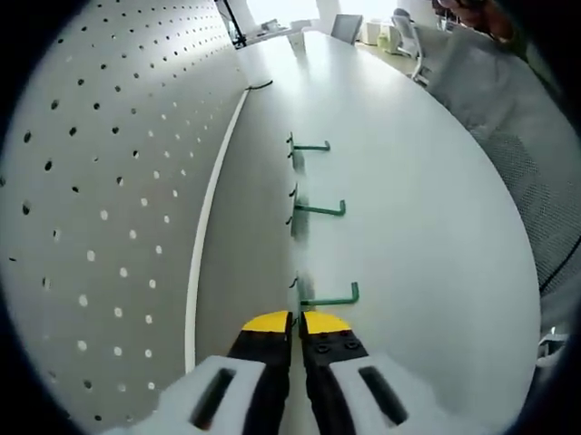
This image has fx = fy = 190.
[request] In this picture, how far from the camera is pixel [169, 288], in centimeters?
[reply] 11.8 cm
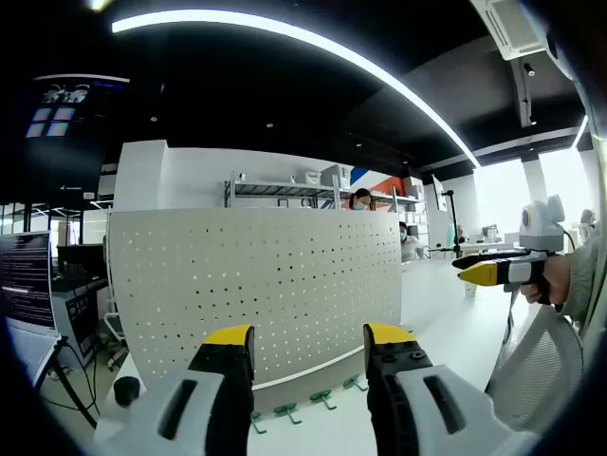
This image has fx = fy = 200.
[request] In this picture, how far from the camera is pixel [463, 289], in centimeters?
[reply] 74.7 cm
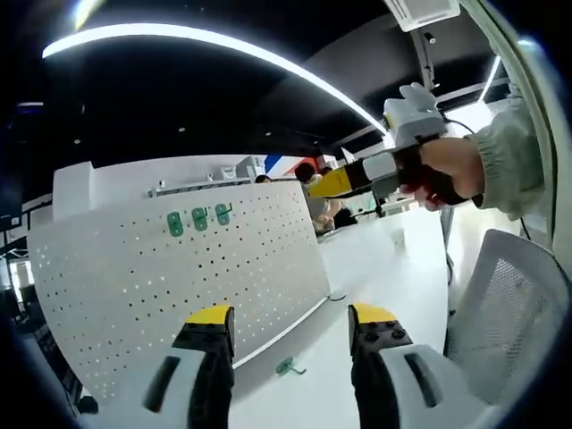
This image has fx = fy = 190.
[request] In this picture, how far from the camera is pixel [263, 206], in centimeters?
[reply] 44.5 cm
